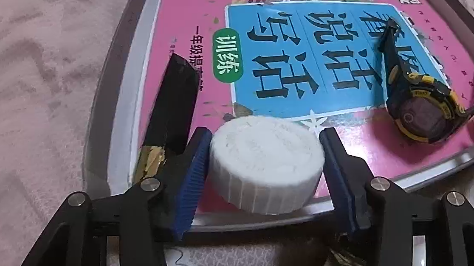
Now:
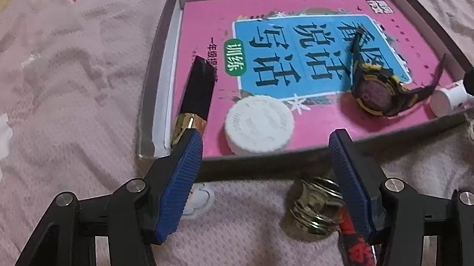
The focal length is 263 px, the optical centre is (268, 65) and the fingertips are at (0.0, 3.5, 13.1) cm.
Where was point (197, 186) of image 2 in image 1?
[174, 256]
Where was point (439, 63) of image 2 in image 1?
out of view
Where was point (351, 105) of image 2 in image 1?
[387, 128]
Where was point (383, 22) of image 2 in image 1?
[411, 14]
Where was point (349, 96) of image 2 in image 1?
[383, 114]
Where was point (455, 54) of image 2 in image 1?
out of view
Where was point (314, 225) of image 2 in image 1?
out of view
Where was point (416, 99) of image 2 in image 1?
[465, 119]
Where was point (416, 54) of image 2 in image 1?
[451, 57]
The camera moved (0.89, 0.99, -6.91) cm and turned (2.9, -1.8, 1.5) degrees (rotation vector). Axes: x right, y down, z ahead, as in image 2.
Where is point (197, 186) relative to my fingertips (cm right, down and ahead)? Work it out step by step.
Match in image 1: (174, 256)
Lens distortion: too large to triangulate
Depth by eye: about 15.3 cm
Right of the camera: about -4.6 cm
Down from the camera: about 7.9 cm
From the fingertips = (right, down, depth) - fingertips = (-4.6, 7.9, 15.3) - (0.0, 3.5, 13.1) = (-4.6, 4.4, 2.2) cm
Is that point where the fingertips would close? no
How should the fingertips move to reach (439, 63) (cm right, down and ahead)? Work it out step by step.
Match in image 1: out of view, so can't triangulate
Depth by eye: about 25.4 cm
Right of the camera: about 19.6 cm
Down from the camera: about -0.3 cm
From the fingertips = (right, down, depth) - fingertips = (19.6, -0.3, 25.4) - (0.0, 3.5, 13.1) = (19.6, -3.8, 12.3) cm
Is that point where the fingertips would close? no
